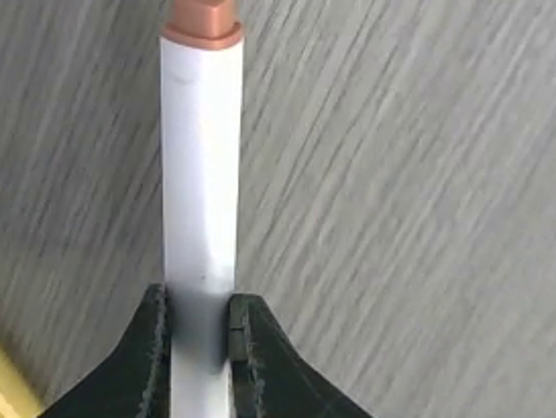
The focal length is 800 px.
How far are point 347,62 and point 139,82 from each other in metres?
0.040

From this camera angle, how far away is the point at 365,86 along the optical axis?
159 mm

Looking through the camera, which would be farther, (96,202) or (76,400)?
(96,202)

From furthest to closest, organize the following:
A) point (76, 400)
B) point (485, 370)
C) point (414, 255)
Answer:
point (485, 370)
point (414, 255)
point (76, 400)

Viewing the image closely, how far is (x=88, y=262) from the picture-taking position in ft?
0.529

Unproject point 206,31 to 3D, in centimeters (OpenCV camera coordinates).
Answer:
(-1.0, -2.6, 11.6)

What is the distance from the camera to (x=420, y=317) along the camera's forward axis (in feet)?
0.617

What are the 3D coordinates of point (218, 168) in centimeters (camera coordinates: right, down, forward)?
(-0.9, -0.6, 12.6)

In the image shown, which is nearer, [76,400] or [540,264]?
[76,400]

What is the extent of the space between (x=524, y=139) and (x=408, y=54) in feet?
0.113

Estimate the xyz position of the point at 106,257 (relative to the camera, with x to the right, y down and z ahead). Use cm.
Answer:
(-3.5, 1.0, 16.2)

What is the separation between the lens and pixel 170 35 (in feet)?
0.385

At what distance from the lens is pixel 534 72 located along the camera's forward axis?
166mm

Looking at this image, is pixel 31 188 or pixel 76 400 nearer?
pixel 76 400

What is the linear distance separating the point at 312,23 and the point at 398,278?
63 millimetres

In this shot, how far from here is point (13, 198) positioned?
5.96 inches

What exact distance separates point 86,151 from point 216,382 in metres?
0.050

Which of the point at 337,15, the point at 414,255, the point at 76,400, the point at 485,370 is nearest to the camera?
the point at 76,400

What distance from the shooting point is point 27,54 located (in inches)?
5.51

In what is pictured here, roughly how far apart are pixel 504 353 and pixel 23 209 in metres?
0.120

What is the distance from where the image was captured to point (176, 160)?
0.126 meters

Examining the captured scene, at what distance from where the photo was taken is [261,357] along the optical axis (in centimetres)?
10.8

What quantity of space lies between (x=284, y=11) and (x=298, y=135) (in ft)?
0.083
